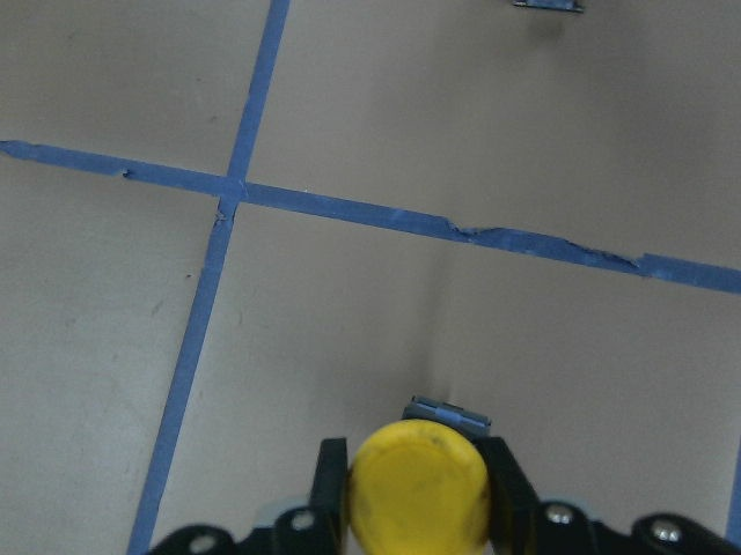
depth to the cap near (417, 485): 14.1 cm
